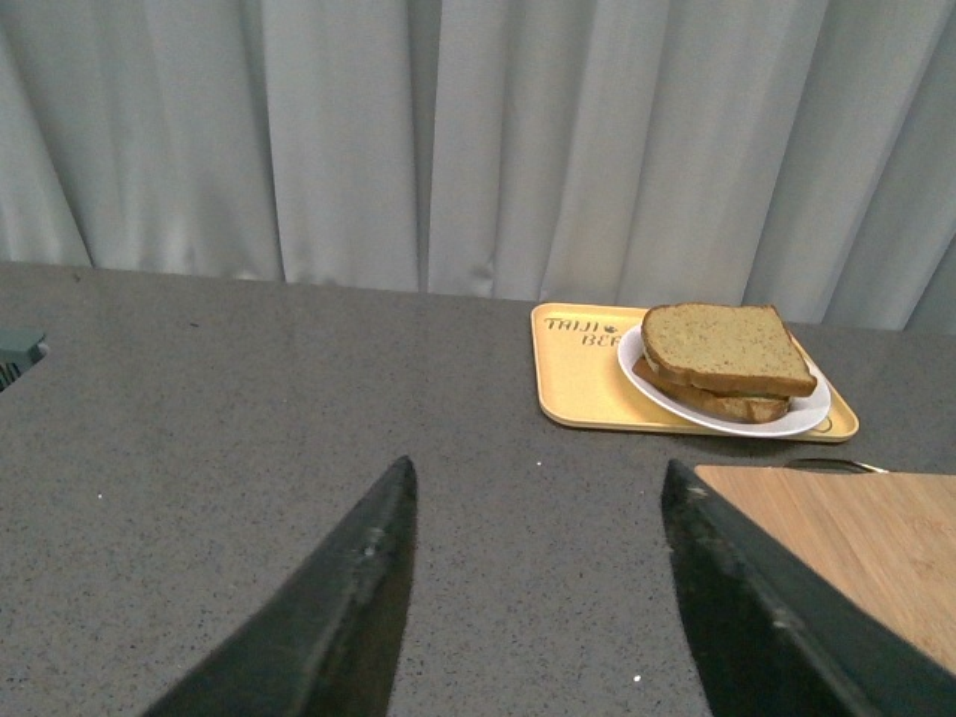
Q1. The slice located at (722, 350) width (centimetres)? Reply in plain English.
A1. Maybe 14 cm.

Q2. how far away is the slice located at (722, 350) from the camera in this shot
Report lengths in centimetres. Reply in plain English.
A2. Its depth is about 55 cm.

